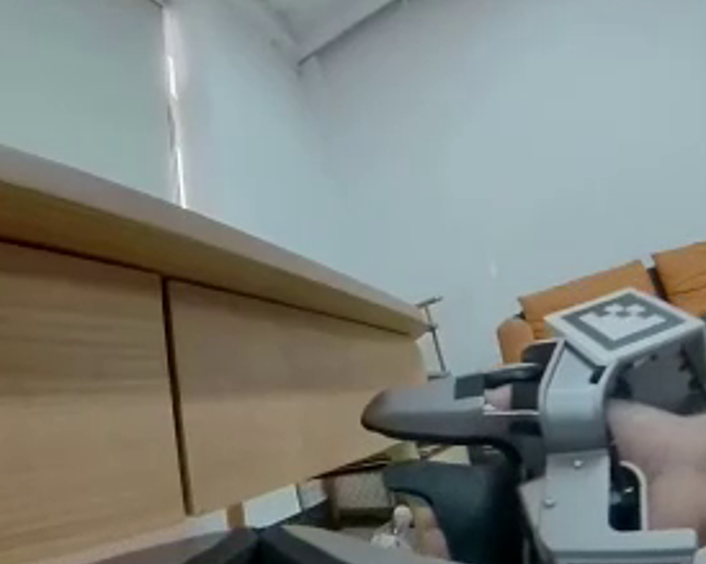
From the lens, the point at (416,29) is about 241.2 cm away.
From the lens, the point at (117,233) is about 13.9 cm away.
From the lens, the point at (503,266) is about 192.8 cm away.
From the lens, the point at (532,392) is about 20.5 cm away.
